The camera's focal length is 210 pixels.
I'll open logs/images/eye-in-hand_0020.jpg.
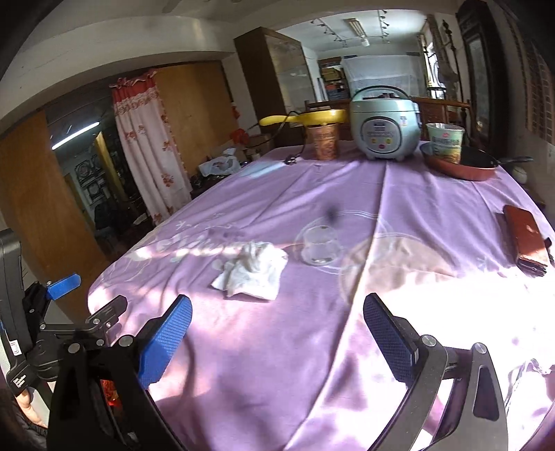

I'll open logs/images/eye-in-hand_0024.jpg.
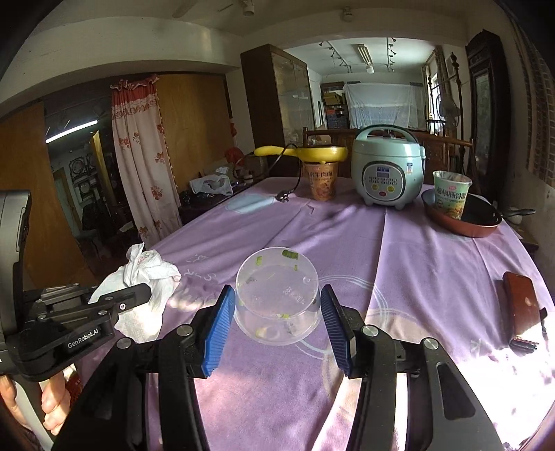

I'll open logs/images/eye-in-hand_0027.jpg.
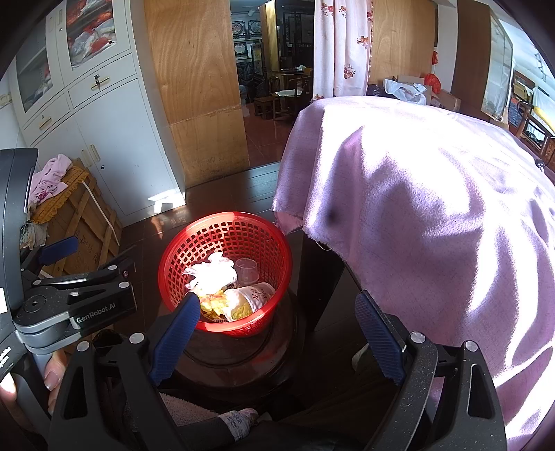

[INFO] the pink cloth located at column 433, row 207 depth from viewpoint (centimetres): 9
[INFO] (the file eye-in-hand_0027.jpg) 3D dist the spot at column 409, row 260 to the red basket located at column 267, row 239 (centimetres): 27
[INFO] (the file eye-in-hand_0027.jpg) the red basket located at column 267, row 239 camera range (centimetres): 36
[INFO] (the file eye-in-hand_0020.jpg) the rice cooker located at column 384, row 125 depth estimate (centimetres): 45
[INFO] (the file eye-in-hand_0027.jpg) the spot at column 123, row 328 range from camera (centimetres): 72
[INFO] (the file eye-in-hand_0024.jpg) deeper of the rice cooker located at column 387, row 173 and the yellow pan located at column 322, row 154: yellow pan
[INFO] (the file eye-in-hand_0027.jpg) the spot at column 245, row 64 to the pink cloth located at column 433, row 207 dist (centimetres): 410
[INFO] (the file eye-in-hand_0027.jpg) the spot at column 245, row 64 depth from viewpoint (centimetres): 281
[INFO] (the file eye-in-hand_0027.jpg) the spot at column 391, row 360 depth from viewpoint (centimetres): 6
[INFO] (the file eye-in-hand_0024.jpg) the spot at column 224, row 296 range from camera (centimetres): 10
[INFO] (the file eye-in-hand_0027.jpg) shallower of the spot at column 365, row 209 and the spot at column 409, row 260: spot at column 409, row 260
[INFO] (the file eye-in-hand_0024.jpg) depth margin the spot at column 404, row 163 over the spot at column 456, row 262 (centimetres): 14
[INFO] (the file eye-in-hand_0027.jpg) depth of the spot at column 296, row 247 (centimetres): 102
